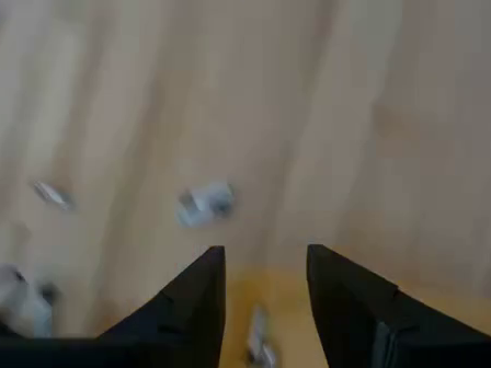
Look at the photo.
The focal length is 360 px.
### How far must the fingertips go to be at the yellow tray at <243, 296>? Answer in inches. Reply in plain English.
Distance from the fingertips to the yellow tray at <243, 296>: 6.7 inches.

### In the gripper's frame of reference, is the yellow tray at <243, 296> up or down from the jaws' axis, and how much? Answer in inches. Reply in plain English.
The gripper should go 4.2 inches down.

